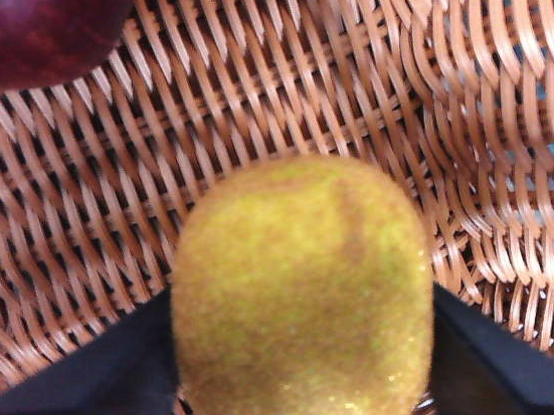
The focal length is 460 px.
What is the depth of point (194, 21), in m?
0.118
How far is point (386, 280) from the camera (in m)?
0.082
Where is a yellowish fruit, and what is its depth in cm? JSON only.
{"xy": [301, 285], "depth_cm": 7.8}
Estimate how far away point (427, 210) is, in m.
0.134
